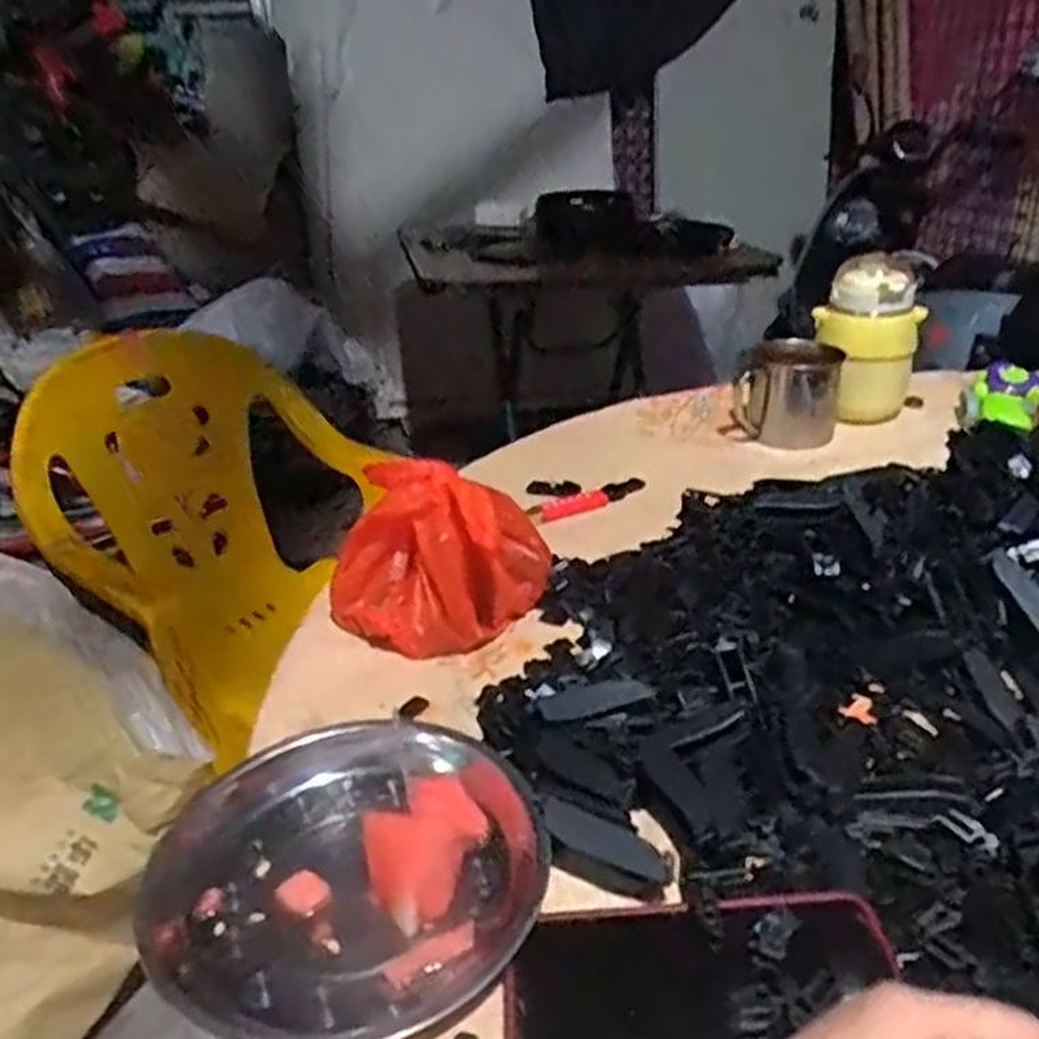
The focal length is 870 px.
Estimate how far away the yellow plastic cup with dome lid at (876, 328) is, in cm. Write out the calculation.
Edge pixels: (871, 252), (871, 423)
Real span ≈ 18.4 cm
Apparent span = 423 - 252 = 171 px
Depth = focal length × real span / apparent span = 870 × 18.4 / 171 = 93.6 cm
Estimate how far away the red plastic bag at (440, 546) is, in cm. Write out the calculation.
Edge pixels: (337, 559), (552, 559)
Real span ≈ 15.8 cm
Apparent span = 552 - 337 = 215 px
Depth = focal length × real span / apparent span = 870 × 15.8 / 215 = 63.9 cm
